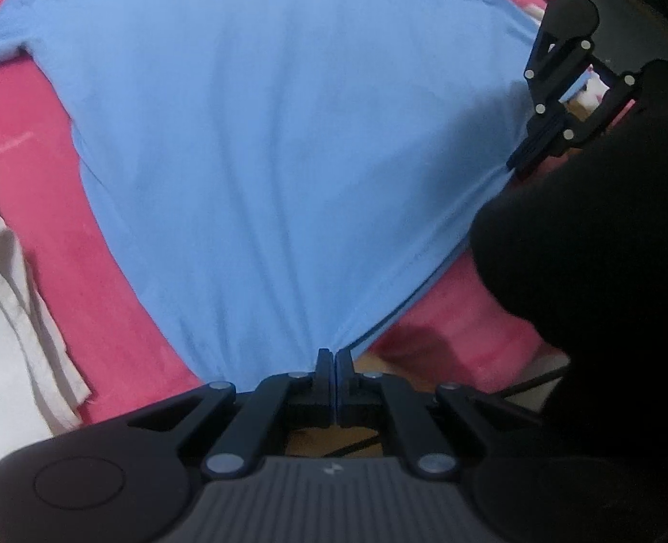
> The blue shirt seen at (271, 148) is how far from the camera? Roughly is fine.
20 cm
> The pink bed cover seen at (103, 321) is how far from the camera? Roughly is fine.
17 cm
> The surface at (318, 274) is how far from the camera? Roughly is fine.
18 cm
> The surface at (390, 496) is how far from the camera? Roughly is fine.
5 cm
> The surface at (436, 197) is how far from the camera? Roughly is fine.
21 cm
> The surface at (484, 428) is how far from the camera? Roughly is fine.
7 cm
